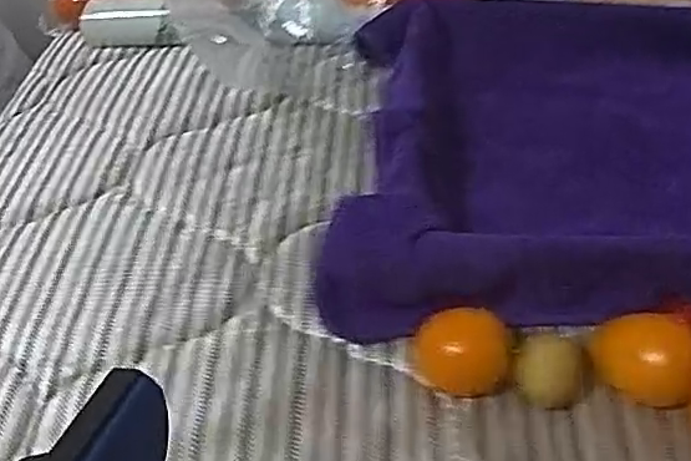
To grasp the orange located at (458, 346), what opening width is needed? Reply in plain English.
Roughly 33 mm.
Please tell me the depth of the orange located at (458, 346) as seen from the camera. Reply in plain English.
248 mm or so.
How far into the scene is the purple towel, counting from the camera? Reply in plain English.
Roughly 364 mm.
